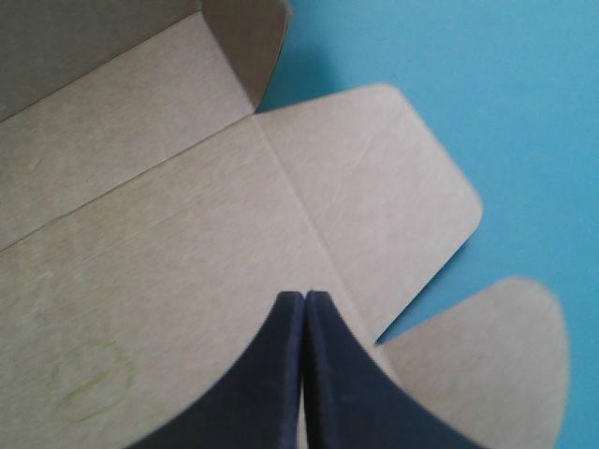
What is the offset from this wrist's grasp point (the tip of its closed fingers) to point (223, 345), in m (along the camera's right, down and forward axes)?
(-0.048, 0.057, 0.167)

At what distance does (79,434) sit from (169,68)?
277mm

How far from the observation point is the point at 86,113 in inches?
15.03

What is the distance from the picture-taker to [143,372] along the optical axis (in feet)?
0.94

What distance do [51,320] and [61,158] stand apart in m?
0.13

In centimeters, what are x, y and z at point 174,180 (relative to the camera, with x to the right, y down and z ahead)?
(-9.3, -1.7, 34.6)

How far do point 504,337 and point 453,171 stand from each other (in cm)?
11.4

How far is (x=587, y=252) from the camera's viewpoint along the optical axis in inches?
11.46

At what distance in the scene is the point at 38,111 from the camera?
38.8 centimetres

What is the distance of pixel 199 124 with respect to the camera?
1.195 feet

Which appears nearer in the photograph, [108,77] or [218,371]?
[218,371]

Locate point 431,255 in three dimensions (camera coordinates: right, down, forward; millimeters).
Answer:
(87, 34, 301)

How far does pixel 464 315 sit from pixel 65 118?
0.34 meters

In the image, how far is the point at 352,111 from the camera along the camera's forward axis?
0.36 meters

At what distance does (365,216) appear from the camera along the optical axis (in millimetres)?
317

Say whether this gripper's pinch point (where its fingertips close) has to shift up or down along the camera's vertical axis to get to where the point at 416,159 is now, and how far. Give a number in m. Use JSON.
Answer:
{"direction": "up", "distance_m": 0.063}

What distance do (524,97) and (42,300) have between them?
37.1cm

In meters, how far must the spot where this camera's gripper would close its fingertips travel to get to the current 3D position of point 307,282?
0.18

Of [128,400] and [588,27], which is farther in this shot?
[588,27]

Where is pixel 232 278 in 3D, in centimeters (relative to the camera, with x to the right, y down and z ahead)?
(-4.4, 5.0, 30.8)

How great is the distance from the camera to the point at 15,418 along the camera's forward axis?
284 mm

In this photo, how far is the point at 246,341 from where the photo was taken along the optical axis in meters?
0.29

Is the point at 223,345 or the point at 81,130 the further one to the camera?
the point at 81,130

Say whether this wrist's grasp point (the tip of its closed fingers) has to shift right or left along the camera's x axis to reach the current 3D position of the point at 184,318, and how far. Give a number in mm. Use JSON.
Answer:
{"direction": "left", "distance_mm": 75}

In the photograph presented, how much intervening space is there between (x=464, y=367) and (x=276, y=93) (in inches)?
9.43
